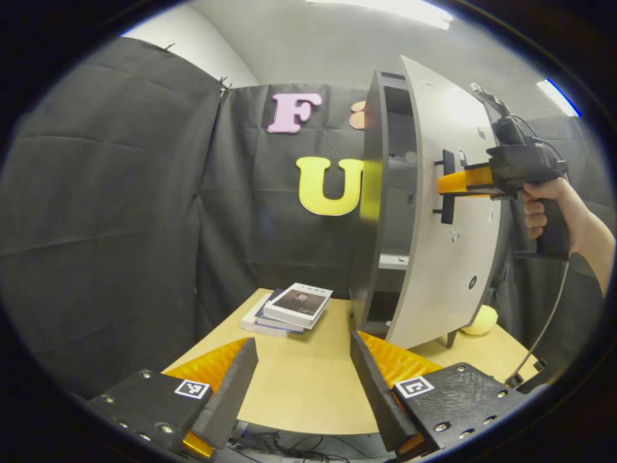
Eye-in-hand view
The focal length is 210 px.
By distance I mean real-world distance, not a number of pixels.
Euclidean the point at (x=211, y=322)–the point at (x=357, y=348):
48.2 in
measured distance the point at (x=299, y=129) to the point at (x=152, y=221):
34.7 in
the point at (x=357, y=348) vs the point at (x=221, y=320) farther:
the point at (x=221, y=320)
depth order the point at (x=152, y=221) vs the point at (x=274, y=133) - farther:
the point at (x=274, y=133)
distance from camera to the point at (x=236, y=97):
38.8 in
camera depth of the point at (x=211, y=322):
41.2 in
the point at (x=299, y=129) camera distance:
39.4 in
